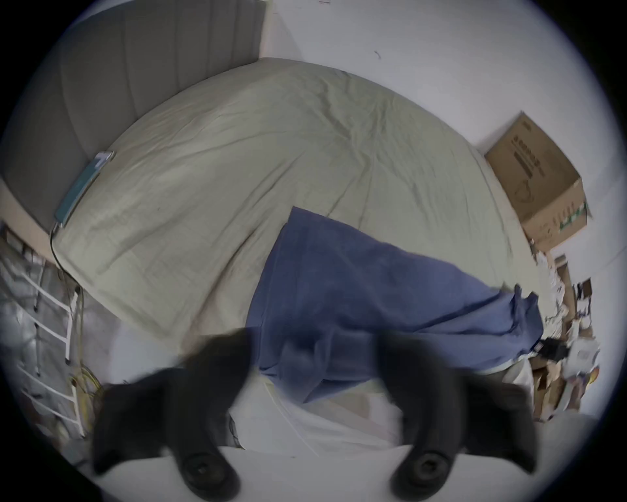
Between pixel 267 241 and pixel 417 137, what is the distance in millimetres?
515

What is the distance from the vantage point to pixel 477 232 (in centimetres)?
30.4

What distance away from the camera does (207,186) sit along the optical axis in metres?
0.195

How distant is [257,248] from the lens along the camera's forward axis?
17.9cm

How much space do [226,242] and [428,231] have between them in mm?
278

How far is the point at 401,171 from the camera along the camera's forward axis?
0.976ft

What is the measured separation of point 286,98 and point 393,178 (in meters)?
0.311

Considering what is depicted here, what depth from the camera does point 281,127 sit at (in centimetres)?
27.2

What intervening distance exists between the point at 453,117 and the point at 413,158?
0.910 m

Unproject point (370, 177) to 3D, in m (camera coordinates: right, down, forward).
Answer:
(0.088, -0.115, 0.264)

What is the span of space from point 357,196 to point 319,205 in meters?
0.060

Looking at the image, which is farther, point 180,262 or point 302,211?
point 302,211

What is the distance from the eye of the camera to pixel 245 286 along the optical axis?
16.2 centimetres

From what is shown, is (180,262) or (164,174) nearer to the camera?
(180,262)

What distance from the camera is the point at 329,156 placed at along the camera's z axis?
10.32 inches

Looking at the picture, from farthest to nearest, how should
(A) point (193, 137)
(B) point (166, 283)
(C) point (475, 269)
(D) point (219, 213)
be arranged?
(C) point (475, 269) → (A) point (193, 137) → (D) point (219, 213) → (B) point (166, 283)

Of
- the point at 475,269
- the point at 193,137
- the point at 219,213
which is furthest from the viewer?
the point at 475,269

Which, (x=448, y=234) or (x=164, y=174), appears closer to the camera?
(x=164, y=174)

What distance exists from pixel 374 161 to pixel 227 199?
0.806 feet

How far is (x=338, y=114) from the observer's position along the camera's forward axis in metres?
0.341

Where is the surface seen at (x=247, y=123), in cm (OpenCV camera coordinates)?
(-11.6, -22.4, 26.2)

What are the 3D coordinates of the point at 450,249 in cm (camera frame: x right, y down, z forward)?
(22.2, -0.4, 25.1)

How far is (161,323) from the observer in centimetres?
12.8
